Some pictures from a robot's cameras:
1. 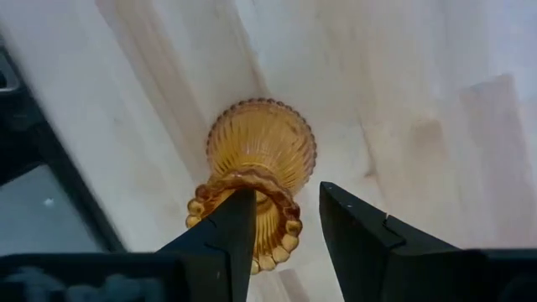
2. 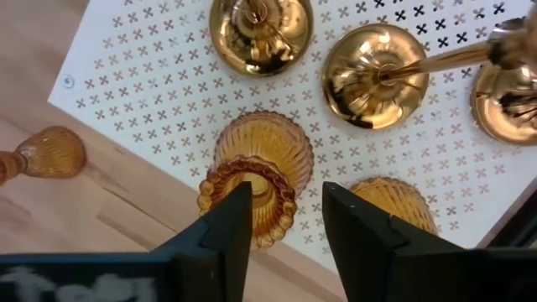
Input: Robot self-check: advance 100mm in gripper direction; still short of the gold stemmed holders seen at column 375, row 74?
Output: no
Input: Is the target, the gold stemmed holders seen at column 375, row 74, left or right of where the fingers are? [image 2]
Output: right
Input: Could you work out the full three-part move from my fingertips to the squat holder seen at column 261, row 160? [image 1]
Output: left by 13mm, up by 8mm, forward by 18mm
